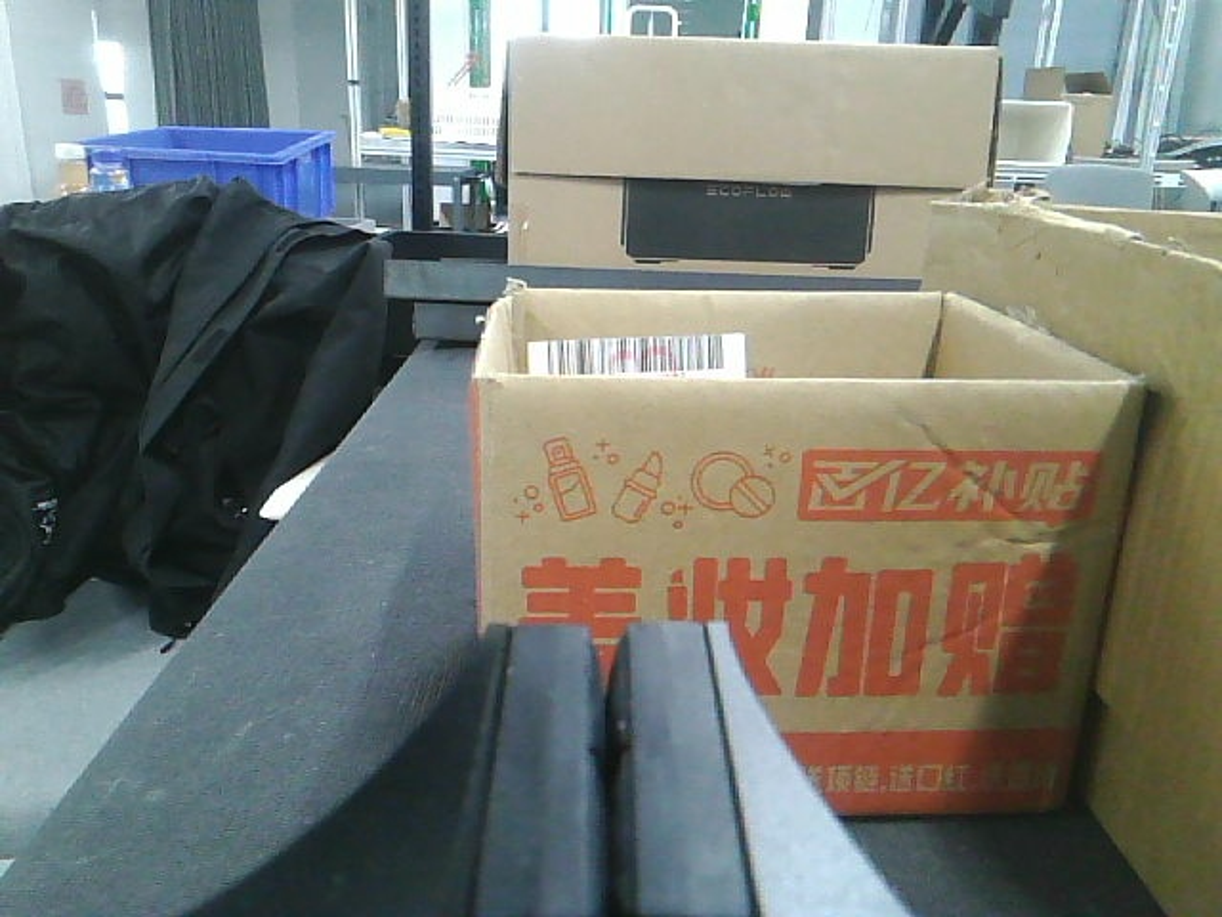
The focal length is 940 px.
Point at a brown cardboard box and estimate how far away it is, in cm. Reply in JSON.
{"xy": [1121, 281], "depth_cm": 30.2}
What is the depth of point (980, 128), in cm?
89.8
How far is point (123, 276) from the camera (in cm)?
104.9
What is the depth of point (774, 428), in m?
0.285
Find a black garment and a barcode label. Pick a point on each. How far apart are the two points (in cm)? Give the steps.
Black garment: pixel (193, 329), depth ≈ 105.4 cm
Barcode label: pixel (663, 354), depth ≈ 42.8 cm
Difference in the image plane ≈ 47.9 cm
Depth difference = 105.4 − 42.8 = 62.6 cm
Total distance = √(difference in the image plane² + depth difference²) = √(47.9² + 62.6²) = 78.8 cm
